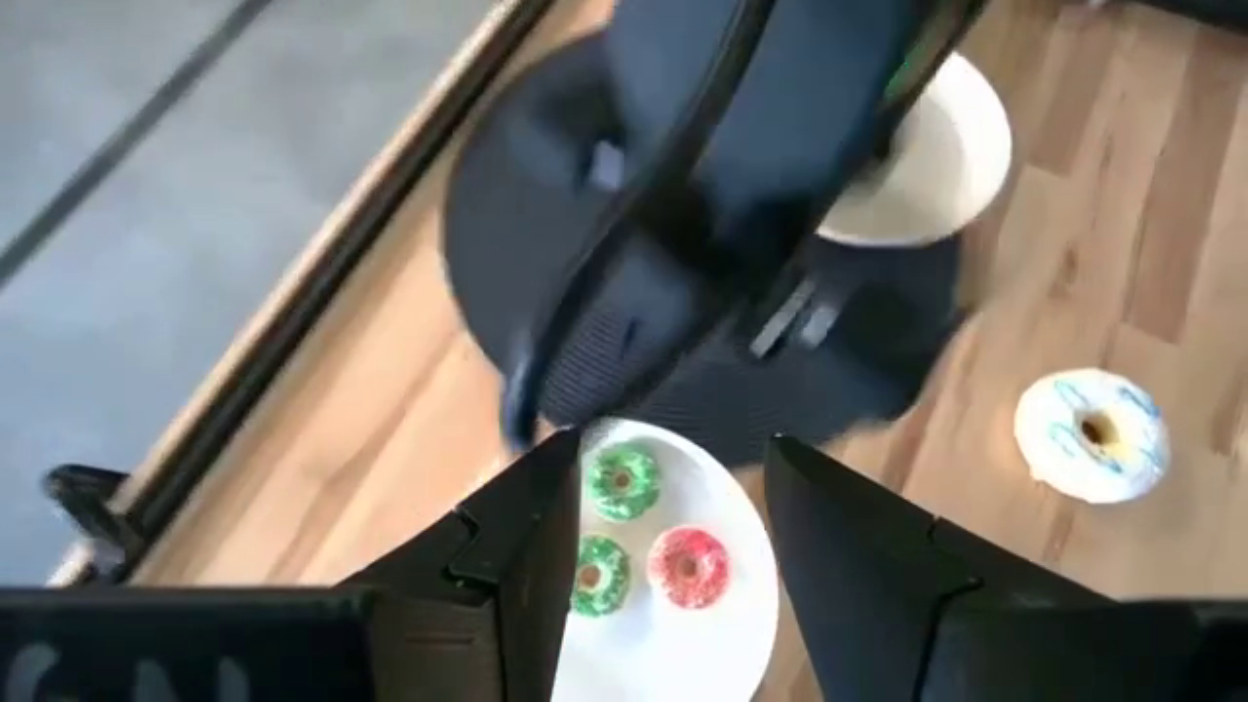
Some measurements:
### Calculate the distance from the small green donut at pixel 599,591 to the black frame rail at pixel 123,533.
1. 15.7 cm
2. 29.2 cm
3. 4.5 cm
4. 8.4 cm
2

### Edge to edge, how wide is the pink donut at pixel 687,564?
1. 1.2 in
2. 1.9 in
2

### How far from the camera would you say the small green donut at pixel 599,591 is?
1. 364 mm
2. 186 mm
1

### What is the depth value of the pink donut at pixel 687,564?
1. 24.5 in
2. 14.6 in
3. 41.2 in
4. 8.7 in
2

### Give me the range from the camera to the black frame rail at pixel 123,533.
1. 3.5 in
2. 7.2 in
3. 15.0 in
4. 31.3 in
3

